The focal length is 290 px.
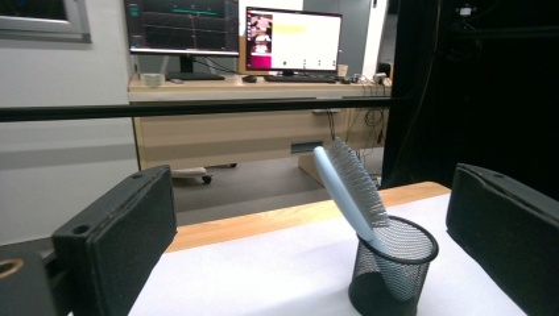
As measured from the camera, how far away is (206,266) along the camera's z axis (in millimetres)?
405

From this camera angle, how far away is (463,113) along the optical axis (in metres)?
1.470

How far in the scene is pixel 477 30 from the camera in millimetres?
1271

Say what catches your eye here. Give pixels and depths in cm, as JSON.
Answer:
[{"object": "brush", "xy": [348, 183], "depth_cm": 27.6}]

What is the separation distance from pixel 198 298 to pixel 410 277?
0.820 feet

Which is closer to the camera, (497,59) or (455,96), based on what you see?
(497,59)

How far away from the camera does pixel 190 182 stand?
203.0 centimetres

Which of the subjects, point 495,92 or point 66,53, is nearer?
point 66,53

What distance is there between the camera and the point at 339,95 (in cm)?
163.4

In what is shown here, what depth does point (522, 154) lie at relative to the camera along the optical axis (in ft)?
4.056

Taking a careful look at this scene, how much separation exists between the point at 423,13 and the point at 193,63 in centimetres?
130.0

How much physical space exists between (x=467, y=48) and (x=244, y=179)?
1.544 metres

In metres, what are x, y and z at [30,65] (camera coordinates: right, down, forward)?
(-0.934, -0.349, 1.065)

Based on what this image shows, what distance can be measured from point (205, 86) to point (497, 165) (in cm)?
145.2

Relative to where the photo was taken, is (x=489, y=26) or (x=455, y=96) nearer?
(x=489, y=26)

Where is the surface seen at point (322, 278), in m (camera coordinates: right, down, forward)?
(0.058, 0.167, 0.394)

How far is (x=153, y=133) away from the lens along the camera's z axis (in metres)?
1.355

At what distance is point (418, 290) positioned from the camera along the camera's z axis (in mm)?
320
